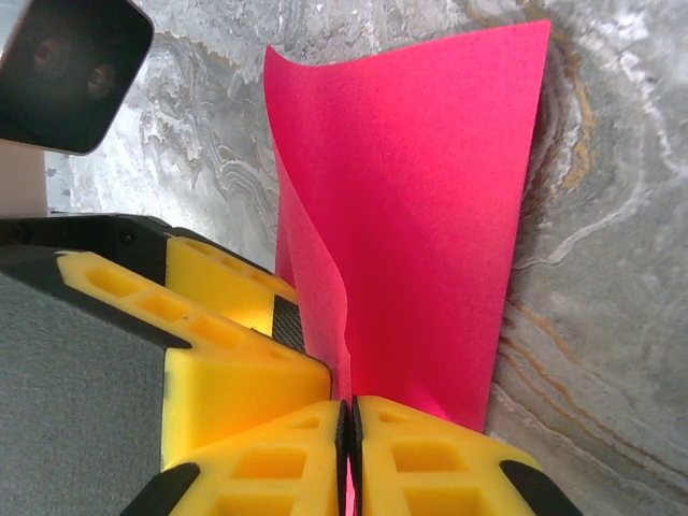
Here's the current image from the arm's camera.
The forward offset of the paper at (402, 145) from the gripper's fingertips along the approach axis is 0.034m.
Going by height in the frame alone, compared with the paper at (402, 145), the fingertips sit lower.
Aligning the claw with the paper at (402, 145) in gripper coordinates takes 0.013m to the right and 0.053m up.
